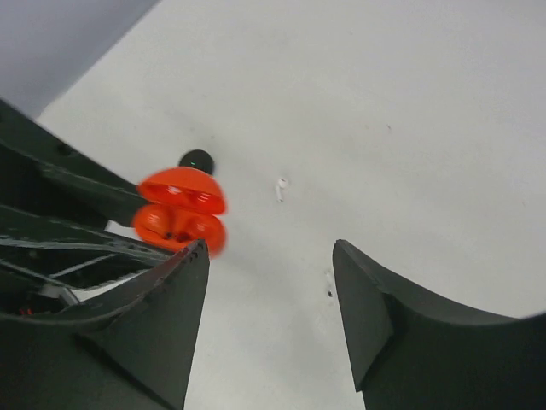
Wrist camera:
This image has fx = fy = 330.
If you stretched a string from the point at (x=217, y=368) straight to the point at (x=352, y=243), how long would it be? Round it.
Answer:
My estimate is 20 centimetres.
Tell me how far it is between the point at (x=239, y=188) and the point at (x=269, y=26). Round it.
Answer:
Straight line: 28 centimetres.
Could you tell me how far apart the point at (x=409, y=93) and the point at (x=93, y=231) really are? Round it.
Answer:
Somewhere around 41 centimetres.
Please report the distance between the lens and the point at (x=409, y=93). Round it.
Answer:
The point at (x=409, y=93) sits about 43 centimetres away.
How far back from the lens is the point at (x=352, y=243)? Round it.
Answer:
It's roughly 38 centimetres from the lens.
